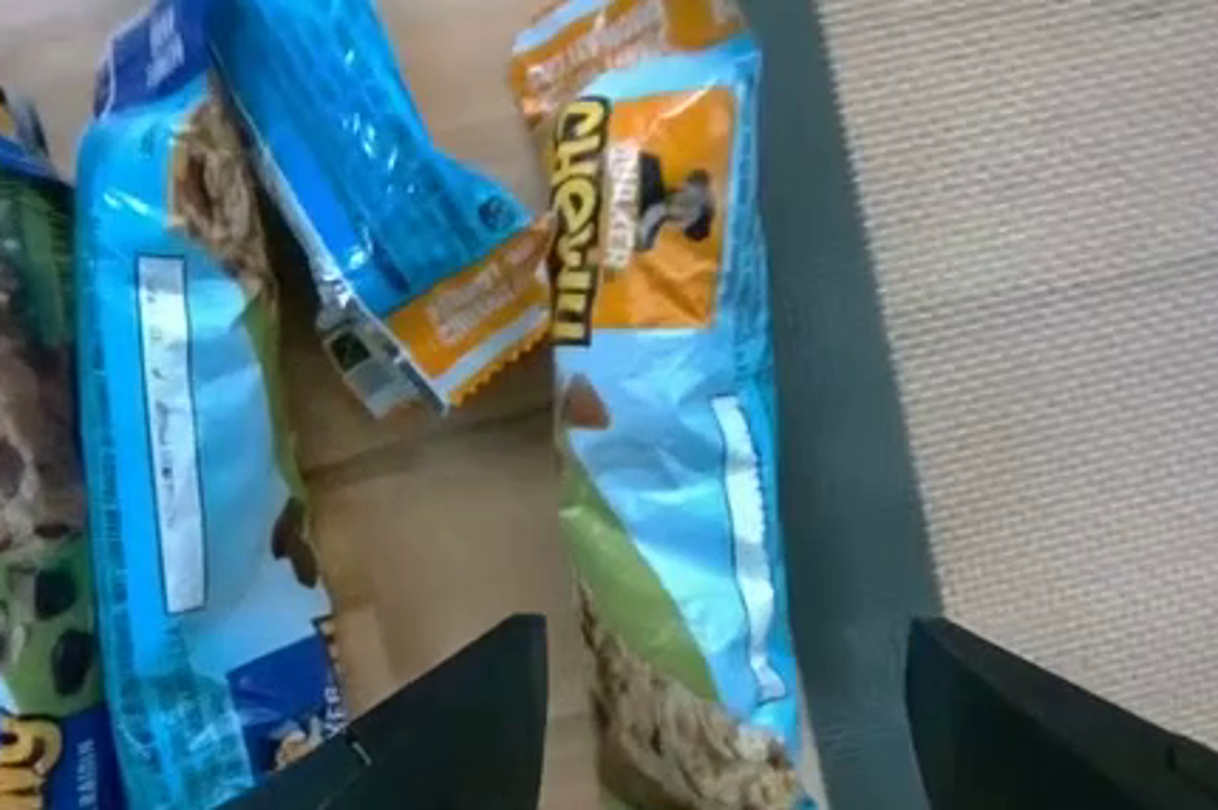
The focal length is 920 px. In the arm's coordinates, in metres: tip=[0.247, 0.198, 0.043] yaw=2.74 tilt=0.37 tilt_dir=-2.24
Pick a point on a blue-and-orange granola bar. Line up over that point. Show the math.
Blue-and-orange granola bar: at (681, 463)
Going straight down, the gripper lands at: (710, 638)
Offset right in the picture ~ -0.003 m
Offset up in the picture ~ 0.024 m
Picture right, in the arm's axes = (cos(yaw), sin(yaw)) = (cos(2.74), sin(2.74)) = (-0.920, 0.391)
Picture up, in the arm's axes = (-sin(yaw), cos(yaw)) = (-0.391, -0.920)
Move = offset right * picture right + offset up * picture up = -0.003 * (-0.920, 0.391) + 0.024 * (-0.391, -0.920) = (-0.007, -0.023) m
New position = tip + move = (0.247, 0.198) + (-0.007, -0.023) = (0.240, 0.175) m
Distance to move = sqrt((-0.007)**2 + (-0.023)**2) = 0.024 m
Already lined up (within 0.02 m)? 0.024 >= 0.02, so no
